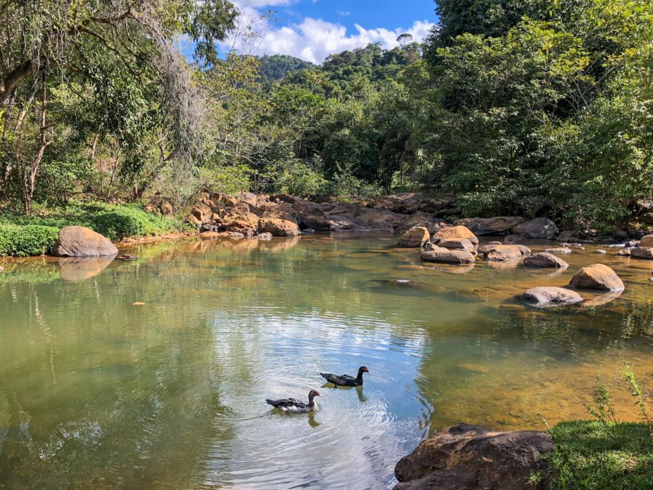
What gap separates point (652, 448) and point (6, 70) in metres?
13.4

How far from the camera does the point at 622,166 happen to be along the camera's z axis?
17.5 m

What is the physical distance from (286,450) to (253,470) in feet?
1.40

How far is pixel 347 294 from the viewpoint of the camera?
11227mm

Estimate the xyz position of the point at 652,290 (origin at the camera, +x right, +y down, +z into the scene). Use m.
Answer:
(7.57, 1.06, 11.22)

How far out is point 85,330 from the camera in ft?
26.7

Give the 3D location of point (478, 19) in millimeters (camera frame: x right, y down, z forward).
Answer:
(8238, -12231, 26234)

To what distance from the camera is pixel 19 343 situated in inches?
291

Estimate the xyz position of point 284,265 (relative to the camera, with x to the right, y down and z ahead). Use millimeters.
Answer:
(-1339, 648, 15328)

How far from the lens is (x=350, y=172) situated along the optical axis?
3441 cm

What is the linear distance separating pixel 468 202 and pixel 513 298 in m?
14.1

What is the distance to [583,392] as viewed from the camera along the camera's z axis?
18.5 ft

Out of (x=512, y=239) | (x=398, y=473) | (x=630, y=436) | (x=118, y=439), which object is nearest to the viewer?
(x=630, y=436)

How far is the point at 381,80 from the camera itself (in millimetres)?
48031

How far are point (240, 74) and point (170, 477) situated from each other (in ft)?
66.6

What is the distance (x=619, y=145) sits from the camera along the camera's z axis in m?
15.8

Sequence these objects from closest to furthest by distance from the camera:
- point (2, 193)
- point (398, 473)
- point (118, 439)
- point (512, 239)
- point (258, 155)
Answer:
point (398, 473)
point (118, 439)
point (2, 193)
point (512, 239)
point (258, 155)

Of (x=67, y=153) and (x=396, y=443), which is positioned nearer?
(x=396, y=443)

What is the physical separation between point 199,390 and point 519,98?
866 inches

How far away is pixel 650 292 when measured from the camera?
11008 mm

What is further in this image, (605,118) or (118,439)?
(605,118)

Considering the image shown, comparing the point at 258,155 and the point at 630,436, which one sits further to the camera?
the point at 258,155

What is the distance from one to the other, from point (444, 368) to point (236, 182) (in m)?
20.8
